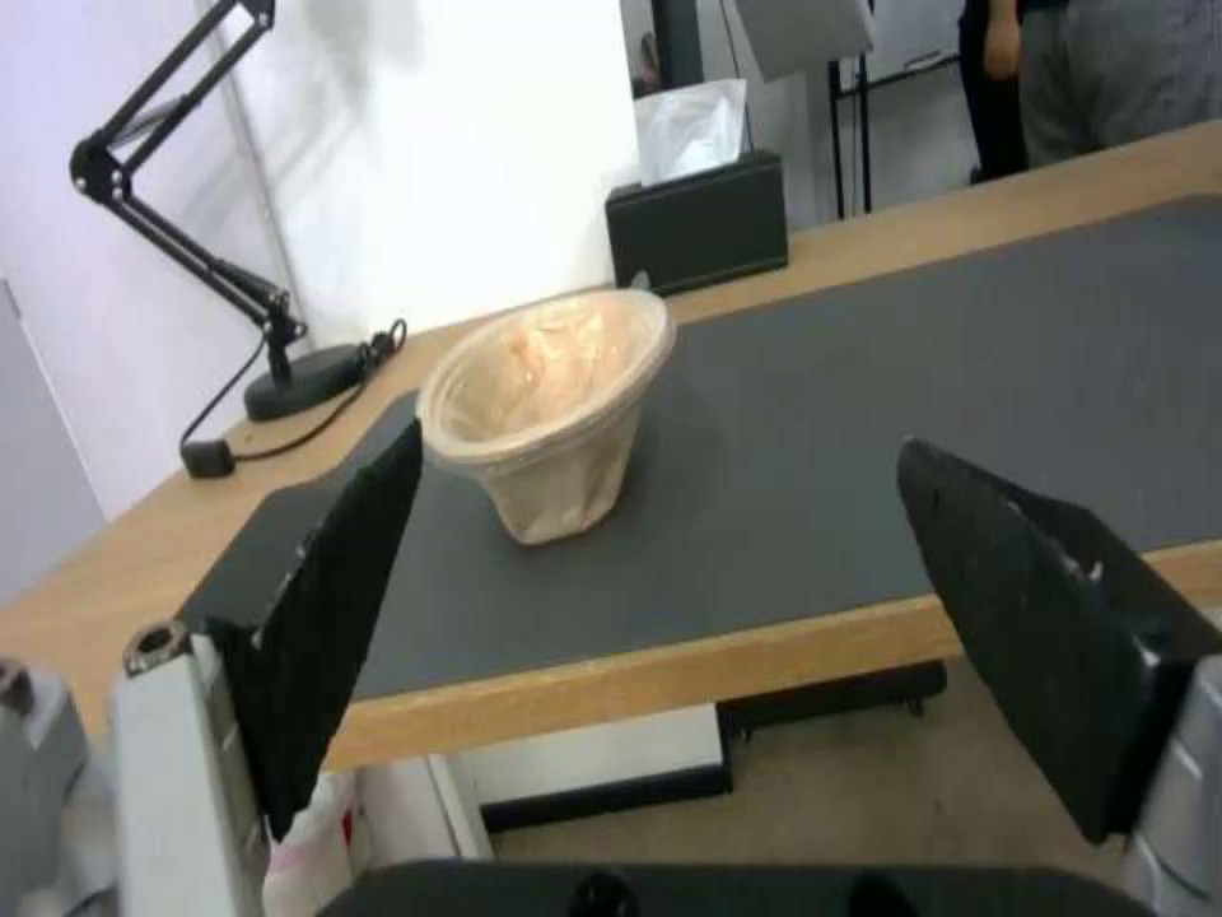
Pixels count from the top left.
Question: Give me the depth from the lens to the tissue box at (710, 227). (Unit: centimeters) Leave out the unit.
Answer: 68.1

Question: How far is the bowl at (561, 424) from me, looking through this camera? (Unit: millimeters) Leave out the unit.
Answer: 284

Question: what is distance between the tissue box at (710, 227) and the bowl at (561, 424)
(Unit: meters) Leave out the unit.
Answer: 0.456

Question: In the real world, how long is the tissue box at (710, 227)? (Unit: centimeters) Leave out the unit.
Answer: 19.0

